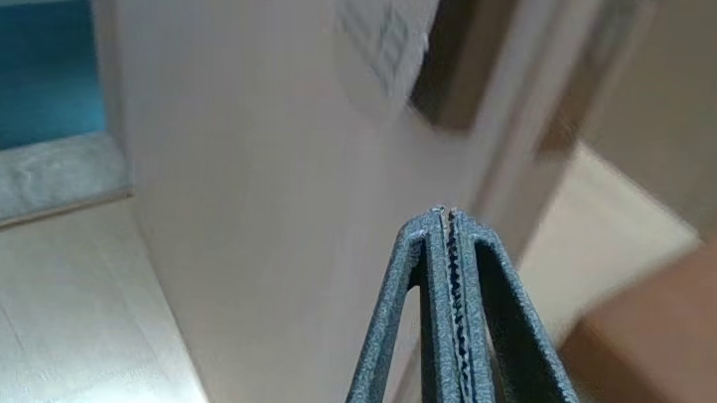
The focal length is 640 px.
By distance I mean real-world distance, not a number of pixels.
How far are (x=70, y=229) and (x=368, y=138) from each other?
43.68 inches

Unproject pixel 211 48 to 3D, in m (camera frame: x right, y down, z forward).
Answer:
(-0.162, -0.166, 0.732)

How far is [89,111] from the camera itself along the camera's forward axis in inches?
66.49

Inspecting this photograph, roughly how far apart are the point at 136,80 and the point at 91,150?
520 millimetres

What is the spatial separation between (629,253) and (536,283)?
183mm

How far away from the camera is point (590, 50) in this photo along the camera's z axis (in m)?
0.306

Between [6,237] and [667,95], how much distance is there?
1.278 metres

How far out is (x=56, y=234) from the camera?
1359 millimetres

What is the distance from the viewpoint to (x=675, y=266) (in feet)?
2.630

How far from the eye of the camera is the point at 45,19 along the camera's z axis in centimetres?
200.2

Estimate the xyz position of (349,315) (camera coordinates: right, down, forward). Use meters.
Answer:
(-0.008, 0.099, 0.543)

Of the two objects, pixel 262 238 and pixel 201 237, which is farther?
pixel 201 237

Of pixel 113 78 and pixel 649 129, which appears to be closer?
pixel 649 129

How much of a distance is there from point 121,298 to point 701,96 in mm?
1090

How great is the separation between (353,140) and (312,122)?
0.072m

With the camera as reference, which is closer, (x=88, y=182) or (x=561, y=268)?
(x=561, y=268)

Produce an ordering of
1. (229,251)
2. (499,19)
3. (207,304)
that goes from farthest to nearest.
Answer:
(207,304)
(229,251)
(499,19)

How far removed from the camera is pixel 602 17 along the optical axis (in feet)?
0.968

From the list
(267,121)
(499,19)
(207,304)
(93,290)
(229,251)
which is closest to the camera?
(499,19)

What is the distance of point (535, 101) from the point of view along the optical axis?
0.326m

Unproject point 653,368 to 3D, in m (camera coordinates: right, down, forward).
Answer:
(0.323, 0.183, 0.671)

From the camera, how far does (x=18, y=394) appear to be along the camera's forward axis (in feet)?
3.581

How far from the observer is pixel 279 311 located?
27.76 inches
